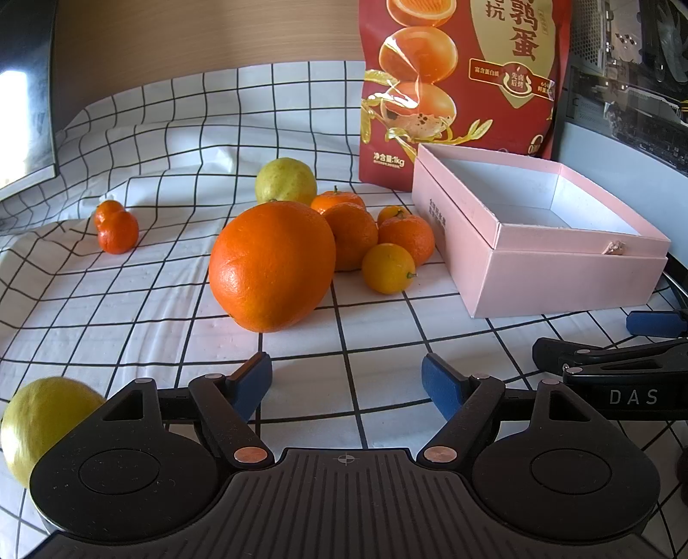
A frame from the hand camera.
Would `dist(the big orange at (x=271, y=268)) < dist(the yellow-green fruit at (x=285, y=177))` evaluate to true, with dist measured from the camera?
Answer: yes
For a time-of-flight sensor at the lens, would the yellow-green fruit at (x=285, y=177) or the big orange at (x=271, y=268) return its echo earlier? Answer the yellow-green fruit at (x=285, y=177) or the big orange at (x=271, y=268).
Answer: the big orange
